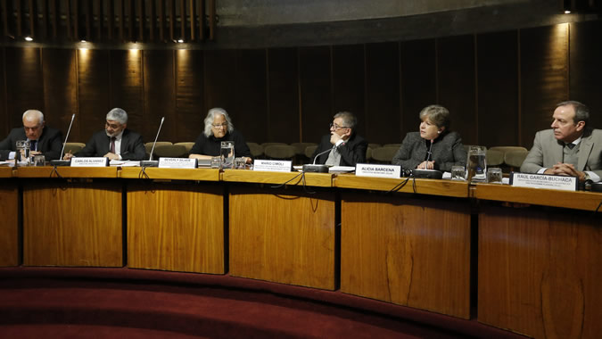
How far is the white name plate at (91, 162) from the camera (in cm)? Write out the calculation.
Opposite edges: (70, 162), (108, 162)
True size parallel to the image plane: about 22.6 cm
Size in the image = 108 - 70 = 38 px
Focal length: about 480 px
Distance = focal length * true size / size in the image = 480 * 22.6 / 38 = 285.5 cm
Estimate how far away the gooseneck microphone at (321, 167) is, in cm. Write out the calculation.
Opposite edges: (302, 171), (335, 146)
True size parallel to the image plane: about 21.4 cm
Size in the image = sqrt((335 - 302)^2 + (171 - 146)^2) = 41 px
Distance = focal length * true size / size in the image = 480 * 21.4 / 41 = 250.5 cm
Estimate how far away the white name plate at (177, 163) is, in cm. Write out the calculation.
Opposite edges: (158, 162), (196, 163)
True size parallel to the image plane: about 22.3 cm
Size in the image = sqrt((196 - 158)^2 + (163 - 162)^2) = 38 px
Distance = focal length * true size / size in the image = 480 * 22.3 / 38 = 281.7 cm
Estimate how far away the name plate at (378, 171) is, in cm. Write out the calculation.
Opposite edges: (355, 169), (400, 172)
True size parallel to the image plane: about 21.6 cm
Size in the image = sqrt((400 - 355)^2 + (172 - 169)^2) = 45 px
Distance = focal length * true size / size in the image = 480 * 21.6 / 45 = 230.4 cm
